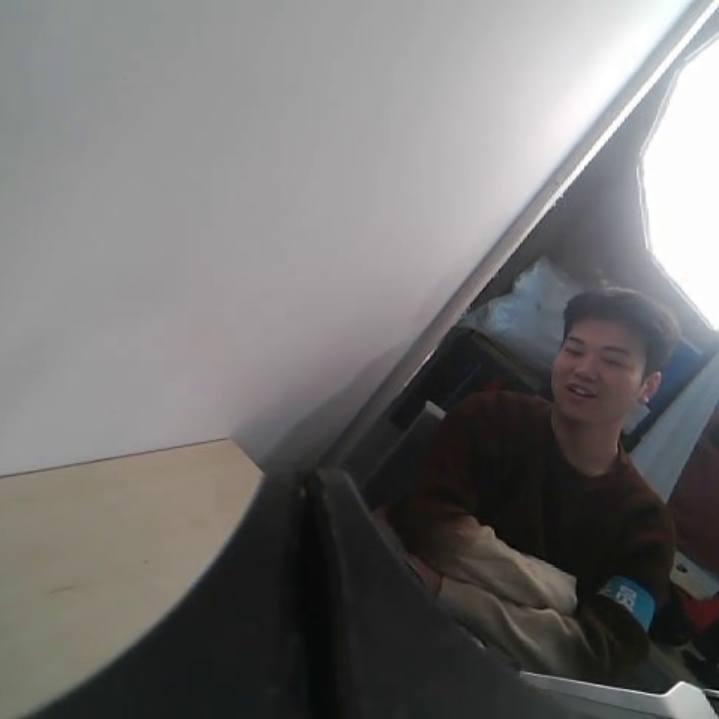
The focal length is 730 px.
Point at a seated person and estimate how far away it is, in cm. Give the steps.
Pixel: (547, 493)
Edges: (415, 484), (647, 484)
Apparent size = 647 - 415 = 232 px
Actual size ≈ 42.1 cm
Distance from the camera = focal length * actual size / apparent size = 730 * 42.1 / 232 = 132.5 cm
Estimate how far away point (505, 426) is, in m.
1.38
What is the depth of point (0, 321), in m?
0.60
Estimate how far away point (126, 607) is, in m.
0.71
